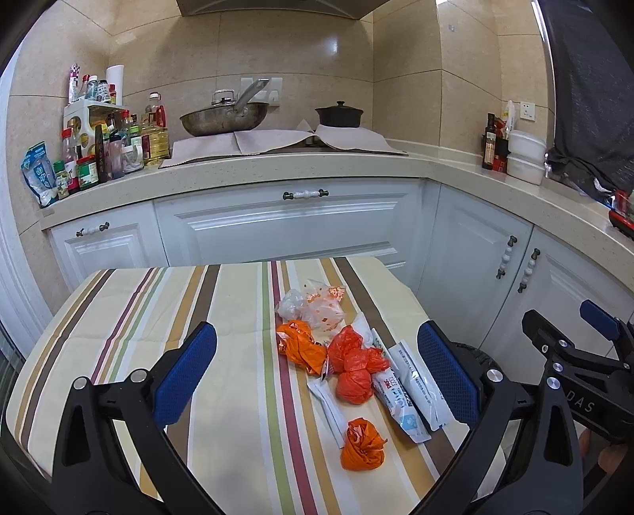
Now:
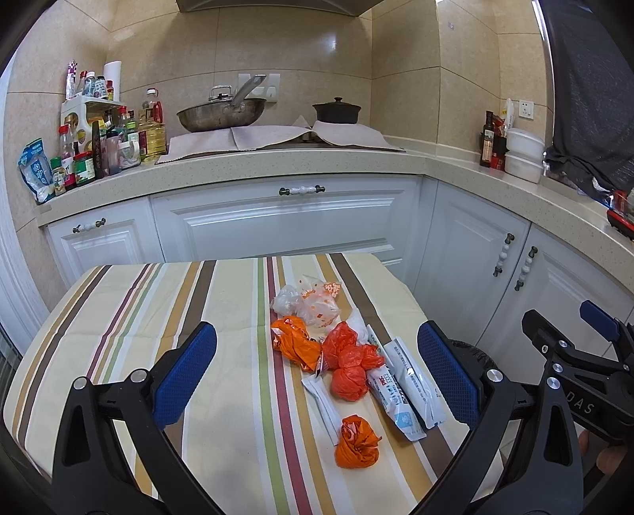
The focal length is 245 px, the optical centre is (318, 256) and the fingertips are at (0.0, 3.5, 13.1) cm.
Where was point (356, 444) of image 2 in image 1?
[362, 447]
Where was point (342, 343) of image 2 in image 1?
[347, 347]
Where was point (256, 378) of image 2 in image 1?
[262, 382]
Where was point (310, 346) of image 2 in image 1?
[315, 350]
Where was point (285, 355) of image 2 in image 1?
[290, 359]
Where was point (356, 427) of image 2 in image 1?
[361, 429]
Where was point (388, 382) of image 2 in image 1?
[393, 385]
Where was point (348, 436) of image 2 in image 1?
[353, 439]
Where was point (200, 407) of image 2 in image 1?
[206, 410]
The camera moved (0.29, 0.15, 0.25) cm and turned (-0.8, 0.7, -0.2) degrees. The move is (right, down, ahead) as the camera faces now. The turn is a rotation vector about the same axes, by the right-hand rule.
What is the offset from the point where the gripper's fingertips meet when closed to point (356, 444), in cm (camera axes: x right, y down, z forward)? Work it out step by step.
In image 1: (362, 447)
Lens distortion: too large to triangulate
Depth by eye ~ 17.9 cm
Right of the camera ~ 3.6 cm
Down from the camera ~ 17.8 cm
From the fingertips = (right, down, depth) - fingertips = (3.6, 17.8, 17.9) - (0.0, 3.5, 13.1) = (3.6, 14.3, 4.8) cm
Between the fingers? no
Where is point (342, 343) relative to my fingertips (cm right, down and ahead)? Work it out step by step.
In image 1: (347, 347)
Lens distortion: small
With the camera's turn undone = (347, 347) rotated by (0.8, -0.7, 0.2) degrees = (344, 343)
Shift in x = 344 - 342 = 2 px, too small to triangulate
Depth by eye ~ 28.0 cm
Right of the camera ~ 2.9 cm
Down from the camera ~ 10.5 cm
From the fingertips = (right, down, depth) - fingertips = (2.9, 10.5, 28.0) - (0.0, 3.5, 13.1) = (2.9, 7.0, 14.9) cm
Between the fingers? no
